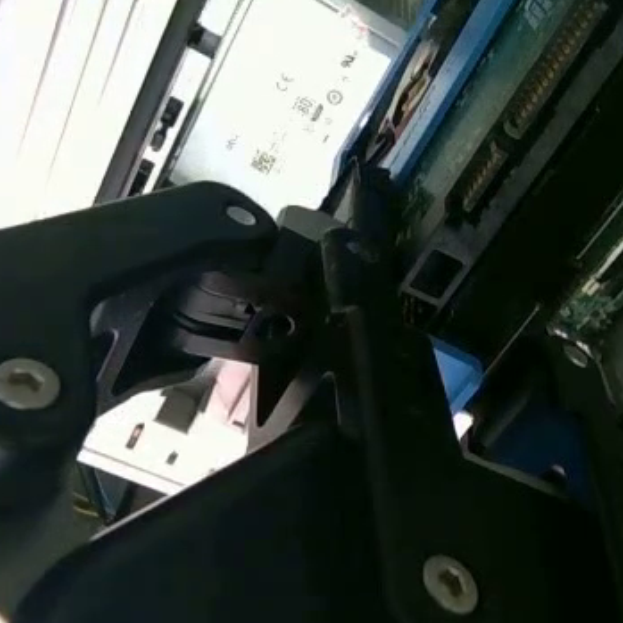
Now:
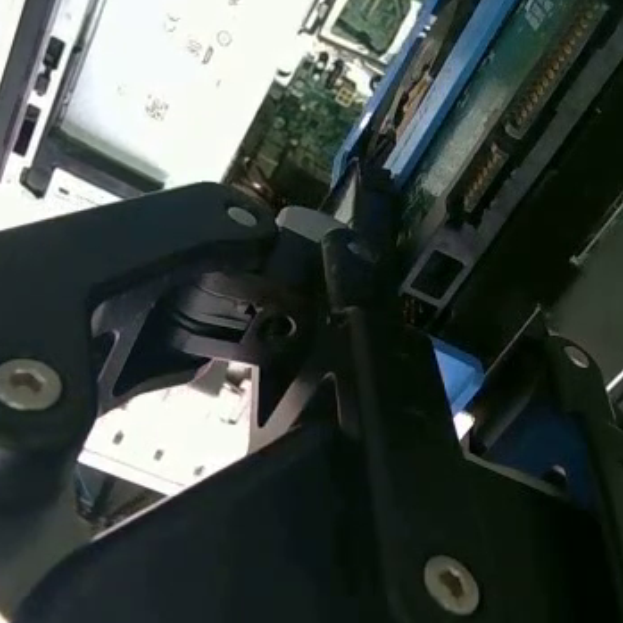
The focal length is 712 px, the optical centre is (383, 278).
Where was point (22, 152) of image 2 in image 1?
hidden
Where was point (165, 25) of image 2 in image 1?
[278, 85]
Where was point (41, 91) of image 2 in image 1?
[157, 147]
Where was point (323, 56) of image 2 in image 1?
hidden
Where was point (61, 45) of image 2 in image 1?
[179, 104]
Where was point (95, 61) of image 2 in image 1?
[207, 117]
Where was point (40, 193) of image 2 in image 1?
hidden
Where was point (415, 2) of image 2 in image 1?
hidden
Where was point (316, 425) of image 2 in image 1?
on the gripper
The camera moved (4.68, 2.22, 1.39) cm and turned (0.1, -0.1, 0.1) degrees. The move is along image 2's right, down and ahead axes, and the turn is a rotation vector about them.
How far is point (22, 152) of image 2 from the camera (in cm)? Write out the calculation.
Match in image 1: hidden, so can't triangulate
Depth ≈ 32.2 cm
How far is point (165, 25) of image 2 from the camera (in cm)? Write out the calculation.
Match in image 1: (278, 85)
Lens distortion: small
With the camera's turn undone = (278, 85) rotated by (-0.1, 0.1, -0.1) degrees = (279, 87)
Parallax in x = 279 − 165 = 114 px
Pixels from centre = 279 − 383 = -104 px
Depth = (focal length × move right − pixels from centre × move ahead) ÷ parallax = (712 × 4.68 − (-104) × 1.39) ÷ 114 = (3332.16 − (-144.56)) ÷ 114 = 3476.72 ÷ 114 = 30.5 cm
